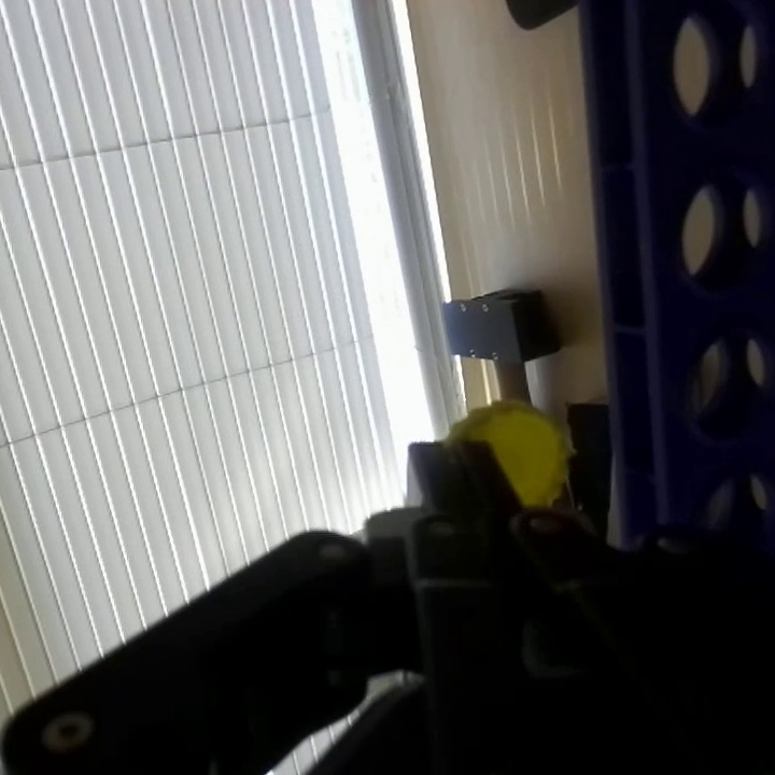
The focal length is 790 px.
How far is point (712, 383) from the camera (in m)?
0.181
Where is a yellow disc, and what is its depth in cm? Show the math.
Location: (506, 423)
Edge pixels: (474, 410), (564, 485)
Span in the image = √((564 - 474)² + (485 - 410)²) = 117 px
Real span ≈ 2.5 cm
Distance = focal length × real span / span in the image = 790 × 2.5 / 117 = 16.9 cm
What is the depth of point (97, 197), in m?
0.631
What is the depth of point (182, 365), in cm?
67.9
